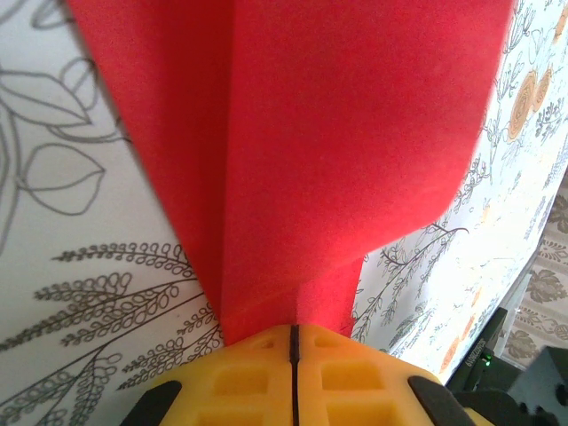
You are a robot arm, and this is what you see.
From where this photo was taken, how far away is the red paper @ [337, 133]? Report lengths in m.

0.081 m

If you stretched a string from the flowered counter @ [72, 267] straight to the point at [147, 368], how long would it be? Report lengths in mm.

27 mm

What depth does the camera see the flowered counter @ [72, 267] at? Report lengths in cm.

4.9 cm

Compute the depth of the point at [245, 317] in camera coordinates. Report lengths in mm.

78 mm

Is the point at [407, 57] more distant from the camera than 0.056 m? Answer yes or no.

yes

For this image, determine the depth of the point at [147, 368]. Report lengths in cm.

6.4 cm

